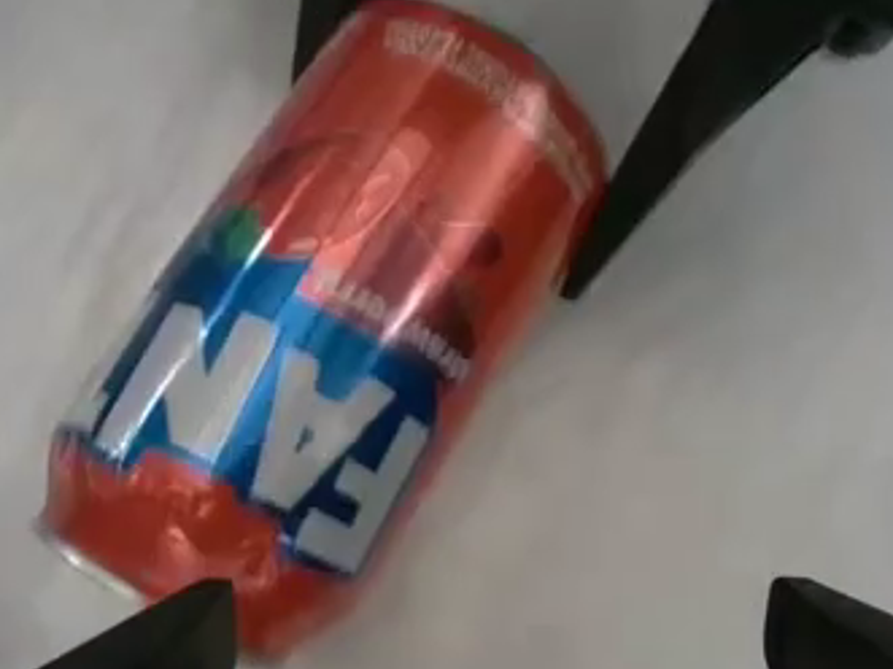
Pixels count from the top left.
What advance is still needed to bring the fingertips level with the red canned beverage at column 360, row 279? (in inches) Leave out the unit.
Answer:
1.7
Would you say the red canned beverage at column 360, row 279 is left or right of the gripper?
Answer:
left
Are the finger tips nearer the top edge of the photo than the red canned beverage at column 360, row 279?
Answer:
no
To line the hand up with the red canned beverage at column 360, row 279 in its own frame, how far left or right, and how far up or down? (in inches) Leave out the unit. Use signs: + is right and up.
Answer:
(-0.7, 1.4)
